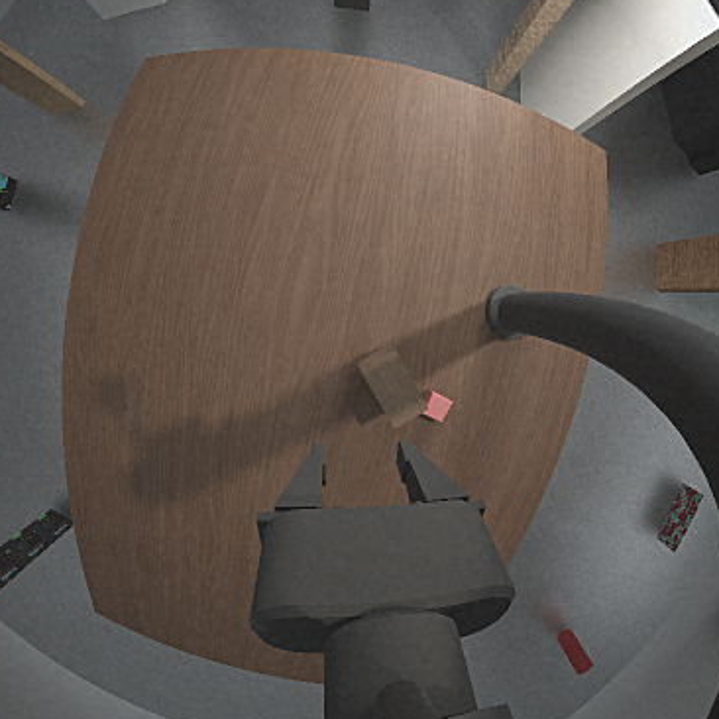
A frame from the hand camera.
left/right + up/down from the tool axis to pixel [399, 256]
I need it in cm. Return JSON. Positive means right and down.
=> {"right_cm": 9.6, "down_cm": -9.3}
Depth of the block seen at [393, 386] from the viewer (cm)? Return JSON.
=> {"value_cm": 43.7}
Where's the block seen at [393, 386] relative to the claw, left or right? Return JSON.
=> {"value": "right"}
Distance between end-effector fingertips and the block seen at [437, 405] (cm)? Return JSON.
=> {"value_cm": 33.7}
What's the forward offset of pixel [344, 242] from the fingertips along the tool axis (cm)? Return JSON.
=> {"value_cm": 36.4}
gripper to pixel [291, 346]: go left or go right? Return JSON.
=> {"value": "left"}
Approach-axis distance from fingertips to pixel [399, 256], please. I need it in cm. Return JSON.
=> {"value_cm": 35.6}
